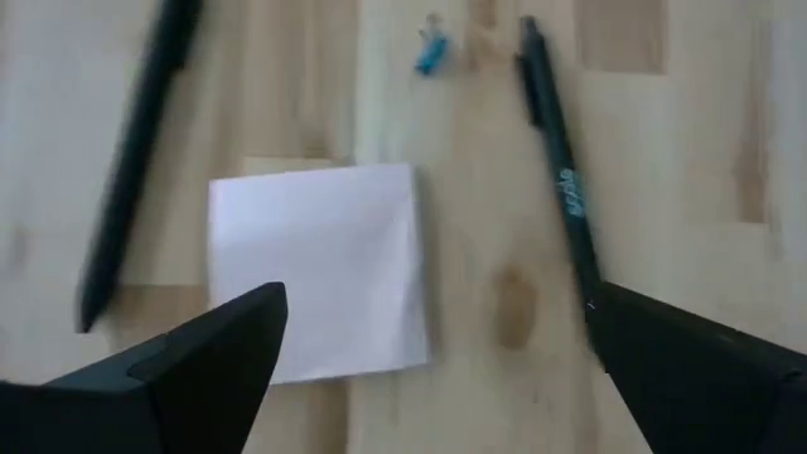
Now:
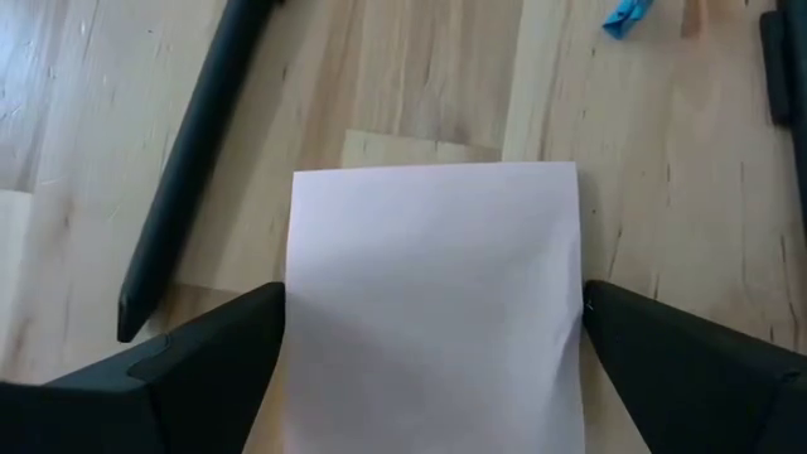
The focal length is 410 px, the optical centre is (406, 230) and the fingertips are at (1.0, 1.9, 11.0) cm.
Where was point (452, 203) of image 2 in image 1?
[323, 198]
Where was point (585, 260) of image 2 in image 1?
[423, 227]
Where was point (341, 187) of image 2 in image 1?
[246, 191]
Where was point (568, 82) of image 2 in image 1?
[395, 107]
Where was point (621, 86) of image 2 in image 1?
[431, 107]
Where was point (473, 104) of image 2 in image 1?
[332, 128]
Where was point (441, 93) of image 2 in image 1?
[309, 123]
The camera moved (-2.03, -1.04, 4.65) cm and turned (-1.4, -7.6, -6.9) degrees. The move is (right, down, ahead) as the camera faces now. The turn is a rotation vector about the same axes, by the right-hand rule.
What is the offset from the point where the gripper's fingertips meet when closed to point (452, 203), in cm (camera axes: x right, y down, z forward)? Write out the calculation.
Match in image 1: (323, 198)
Lens distortion: small
With the camera's turn undone = (323, 198) rotated by (1.4, 7.6, 6.9) degrees = (383, 182)
Parallax in x = 383 - 452 = -69 px
Pixels from centre = 383 - 406 = -23 px
Depth = (focal length * move right - pixels from centre * move ahead) / parallax = (410 * (-2.03) - (-23) * 4.65) / (-69) = (-832.3 - (-106.95)) / (-69) = -725.35 / (-69) = 10.5 cm
Right of the camera = (x - centre x) * depth / focal length = (452 - 406) * 10.5 / 410 = 1.2 cm
Down from the camera = (y - centre y) * depth / focal length = (203 - 230) * 10.5 / 410 = -0.7 cm
Offset = (right, down, depth) - fingertips = (1.2, -0.7, 10.5) - (1.0, 1.9, 11.0) = (0.2, -2.6, -0.5) cm
Would the fingertips close on that exact spot? no
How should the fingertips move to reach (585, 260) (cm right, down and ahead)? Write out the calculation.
Match in image 1: (423, 227)
Lens distortion: small
With the camera's turn undone = (423, 227) rotated by (1.4, 7.6, 6.9) degrees = (479, 222)
Parallax in x = 479 - 585 = -106 px
Pixels from centre = 479 - 406 = 73 px
Depth = (focal length * move right - pixels from centre * move ahead) / parallax = (410 * (-2.03) - 73 * 4.65) / (-106) = (-832.3 - 339.45) / (-106) = -1171.75 / (-106) = 11.1 cm
Right of the camera = (x - centre x) * depth / focal length = (585 - 406) * 11.1 / 410 = 4.8 cm
Down from the camera = (y - centre y) * depth / focal length = (260 - 230) * 11.1 / 410 = 0.8 cm
Offset = (right, down, depth) - fingertips = (4.8, 0.8, 11.1) - (1.0, 1.9, 11.0) = (3.8, -1.1, 0.1) cm
Would the fingertips close on that exact spot? maybe
